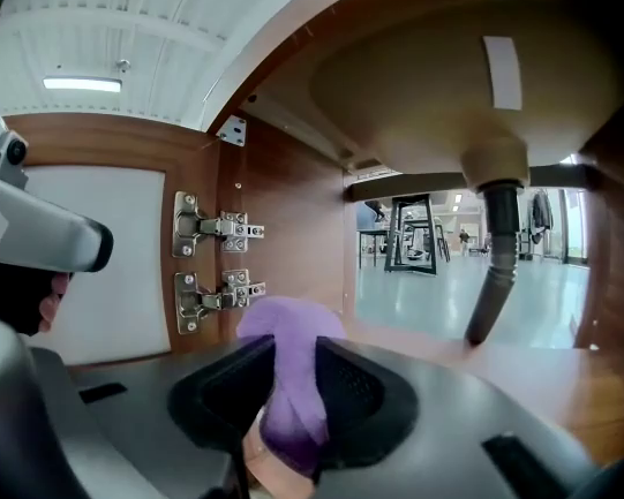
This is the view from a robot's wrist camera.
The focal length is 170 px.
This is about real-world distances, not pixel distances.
The distance separating the point at (x=337, y=219) and the point at (x=168, y=165) is roughly 321mm.
From the camera's viewpoint, the closer of the point at (x=299, y=159) and the point at (x=168, y=165) is the point at (x=168, y=165).
For the point at (x=297, y=250) versus the point at (x=337, y=219), closer to the camera is the point at (x=297, y=250).
The image puts the point at (x=223, y=255) at a depth of 180mm.
The vector from the point at (x=299, y=159) to the point at (x=207, y=232) has a length of 202mm.
When the point at (x=352, y=300) and the point at (x=207, y=232) are compared by camera distance, the farther is the point at (x=352, y=300).
